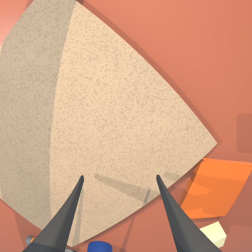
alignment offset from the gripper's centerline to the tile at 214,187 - Right 11.7 cm, down 4.0 cm
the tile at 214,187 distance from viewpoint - 16.8 cm
